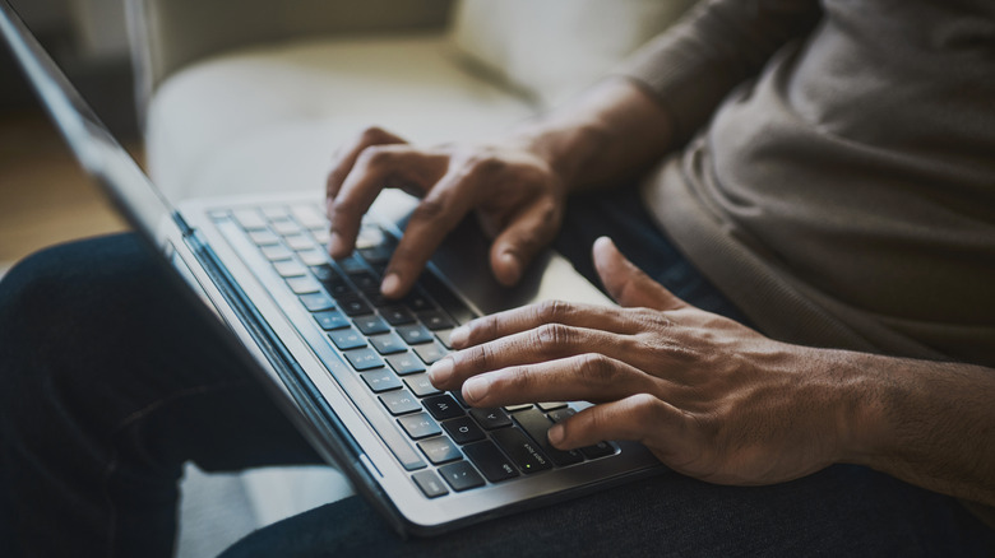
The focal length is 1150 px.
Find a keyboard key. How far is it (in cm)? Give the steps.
Location: (541, 438)
Edges: (521, 412), (572, 464)
Apparent span = sqrt((572 - 521)^2 + (464 - 412)^2) = 73 px
Physical span ≈ 4.1 cm
Depth = focal length * physical span / apparent span = 1150 * 4.1 / 73 = 64.6 cm
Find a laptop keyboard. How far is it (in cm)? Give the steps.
Location: (403, 357)
Edges: (258, 208), (522, 475)
Apparent span = sqrt((522 - 258)^2 + (475 - 208)^2) = 375 px
Physical span ≈ 22.7 cm
Depth = focal length * physical span / apparent span = 1150 * 22.7 / 375 = 69.6 cm
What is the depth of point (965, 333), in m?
0.73
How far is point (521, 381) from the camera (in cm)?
62.6
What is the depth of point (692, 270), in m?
0.85
